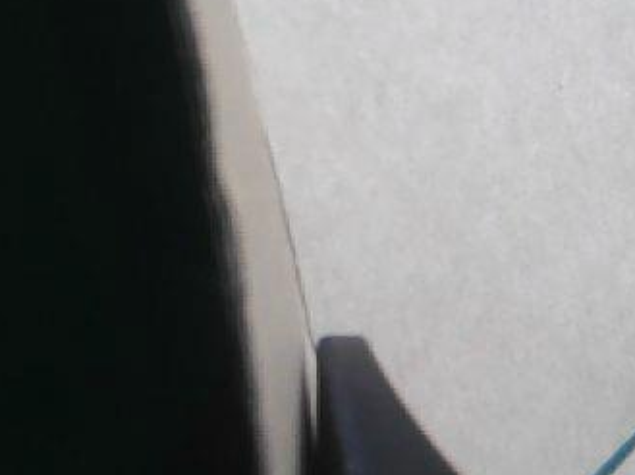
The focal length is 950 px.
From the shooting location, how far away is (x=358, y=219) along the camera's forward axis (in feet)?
0.598

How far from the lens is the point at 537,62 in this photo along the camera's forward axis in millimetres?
217

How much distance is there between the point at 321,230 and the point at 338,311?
1.6cm

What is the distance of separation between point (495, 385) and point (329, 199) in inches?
2.57

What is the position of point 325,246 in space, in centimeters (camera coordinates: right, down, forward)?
(0.1, 0.2, 17.7)

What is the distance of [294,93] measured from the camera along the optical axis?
16.9 centimetres

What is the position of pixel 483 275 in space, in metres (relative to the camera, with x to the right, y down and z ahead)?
(0.036, 0.008, 0.209)

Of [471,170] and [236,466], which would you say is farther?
[471,170]

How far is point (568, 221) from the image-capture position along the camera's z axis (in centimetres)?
22.9

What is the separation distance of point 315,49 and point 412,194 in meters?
0.038

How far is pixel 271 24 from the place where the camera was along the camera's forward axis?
164 millimetres

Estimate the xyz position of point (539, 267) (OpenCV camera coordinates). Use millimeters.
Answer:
(51, 7, 222)

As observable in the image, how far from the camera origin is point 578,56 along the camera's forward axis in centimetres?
22.7

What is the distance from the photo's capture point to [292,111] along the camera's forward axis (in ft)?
0.555

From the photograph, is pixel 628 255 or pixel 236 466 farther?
pixel 628 255

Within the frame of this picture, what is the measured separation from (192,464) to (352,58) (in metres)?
0.106

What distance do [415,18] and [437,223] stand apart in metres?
0.042

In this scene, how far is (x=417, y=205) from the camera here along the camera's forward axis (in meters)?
0.193

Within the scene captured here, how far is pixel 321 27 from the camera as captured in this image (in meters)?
0.172
